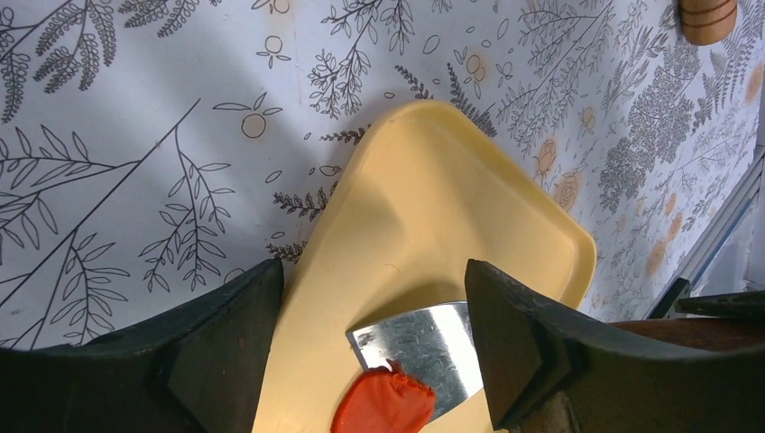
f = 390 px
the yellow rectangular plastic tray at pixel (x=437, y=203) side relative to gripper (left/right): right
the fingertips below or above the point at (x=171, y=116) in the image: below
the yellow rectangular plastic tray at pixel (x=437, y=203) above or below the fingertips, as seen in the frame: above
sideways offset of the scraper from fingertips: right 2.1 centimeters
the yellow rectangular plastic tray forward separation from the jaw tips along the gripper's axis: 4.4 centimeters
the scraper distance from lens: 19.9 centimeters
